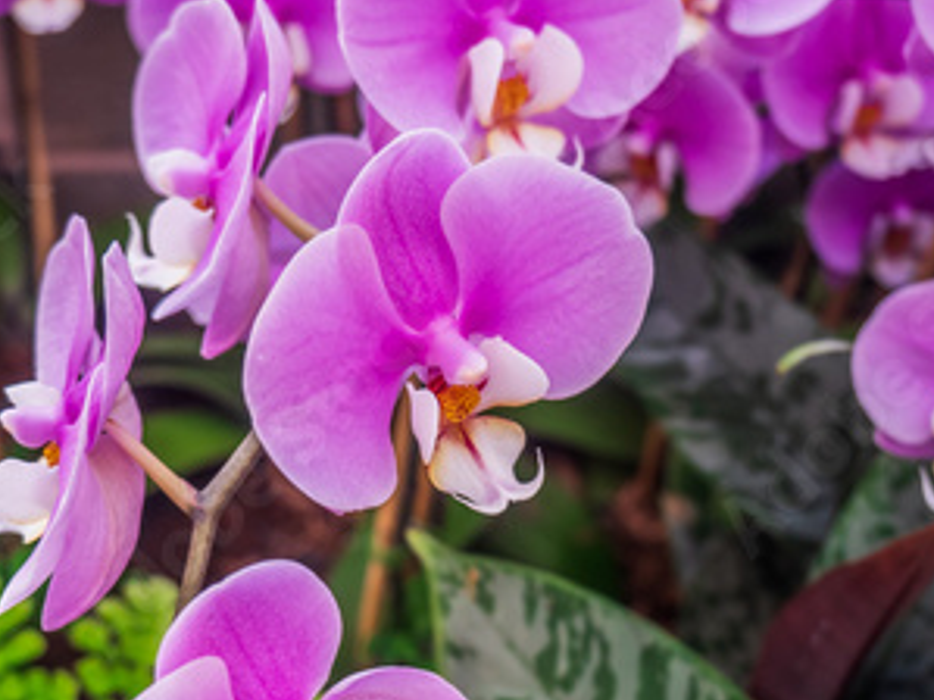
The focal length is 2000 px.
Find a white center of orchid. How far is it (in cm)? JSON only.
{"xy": [470, 432], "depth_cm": 38.0}
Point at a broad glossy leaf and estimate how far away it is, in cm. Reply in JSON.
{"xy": [745, 389], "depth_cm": 61.2}
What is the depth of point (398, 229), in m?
0.37
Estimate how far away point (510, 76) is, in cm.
41.4
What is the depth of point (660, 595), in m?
0.79
